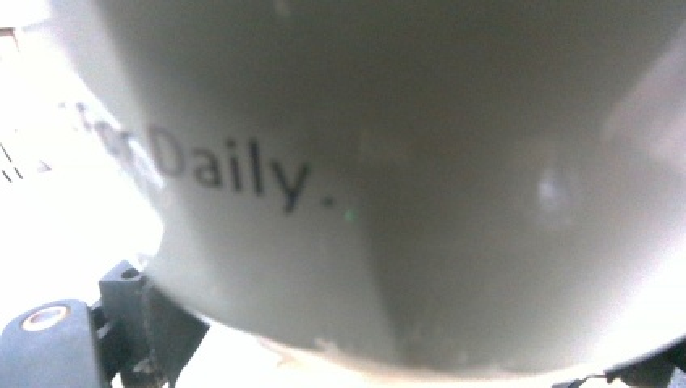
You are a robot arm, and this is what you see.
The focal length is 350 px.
Less than 5 in between the lens and the spot at pixel 122,293? Answer yes or no.
yes
